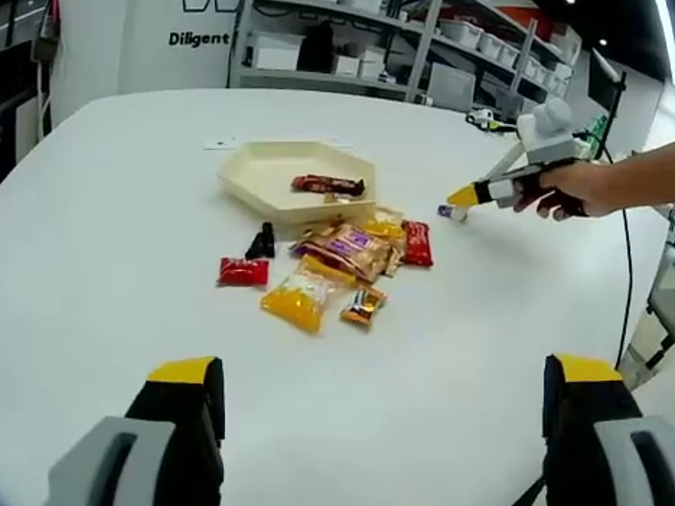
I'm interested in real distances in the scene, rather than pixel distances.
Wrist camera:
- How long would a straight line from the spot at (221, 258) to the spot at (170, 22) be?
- Roughly 2603 millimeters.
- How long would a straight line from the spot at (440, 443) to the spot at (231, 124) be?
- Roughly 658 millimeters.
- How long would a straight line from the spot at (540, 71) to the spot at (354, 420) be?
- Roughly 4483 millimeters.
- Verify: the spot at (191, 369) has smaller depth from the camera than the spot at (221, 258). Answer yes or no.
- Yes.
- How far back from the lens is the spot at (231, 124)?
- About 595 millimeters from the camera.
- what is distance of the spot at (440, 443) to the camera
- Around 167 millimeters.
